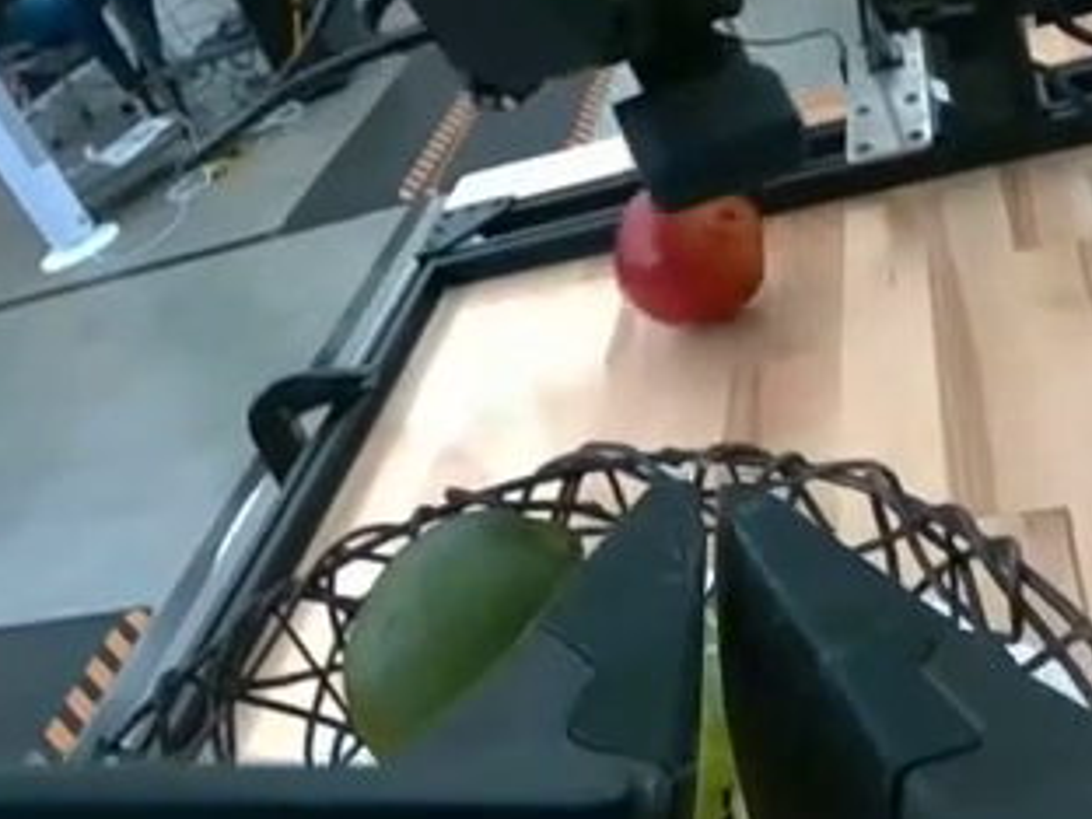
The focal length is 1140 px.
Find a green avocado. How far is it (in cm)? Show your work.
Position in the image: (467, 586)
Endpoints: (346, 710), (535, 521)
Apparent size = √((535 − 346)² + (710 − 521)²) = 267 px
Real size ≈ 7.6 cm
Depth = focal length × real size ÷ apparent size = 1140 × 7.6 ÷ 267 = 32.4 cm
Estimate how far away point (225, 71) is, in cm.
471.5
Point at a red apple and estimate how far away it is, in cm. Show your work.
Position in the image: (684, 253)
Endpoints: (614, 259), (761, 259)
Apparent size = 761 − 614 = 147 px
Real size ≈ 7.6 cm
Depth = focal length × real size ÷ apparent size = 1140 × 7.6 ÷ 147 = 58.9 cm
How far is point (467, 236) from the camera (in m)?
0.79
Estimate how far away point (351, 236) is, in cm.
327.6
